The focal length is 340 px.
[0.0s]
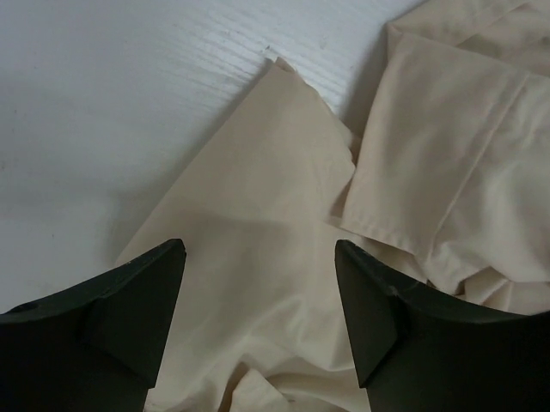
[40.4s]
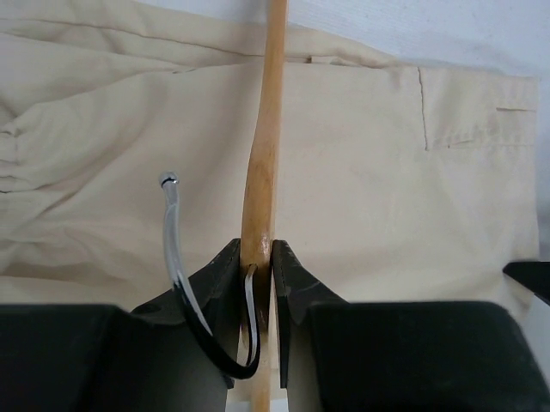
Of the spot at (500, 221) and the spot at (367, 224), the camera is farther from the spot at (500, 221).
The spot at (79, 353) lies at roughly 3 cm from the camera.
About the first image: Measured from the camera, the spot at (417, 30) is 20 cm away.
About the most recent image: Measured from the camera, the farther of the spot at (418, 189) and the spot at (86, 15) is the spot at (418, 189).
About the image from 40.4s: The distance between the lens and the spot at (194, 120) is 24 cm.
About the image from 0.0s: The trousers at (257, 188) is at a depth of 17 cm.
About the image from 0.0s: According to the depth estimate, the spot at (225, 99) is 17 cm from the camera.
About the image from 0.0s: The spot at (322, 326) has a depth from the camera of 21 cm.
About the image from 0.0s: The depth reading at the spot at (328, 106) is 19 cm.
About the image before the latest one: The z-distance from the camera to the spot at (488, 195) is 17 cm.
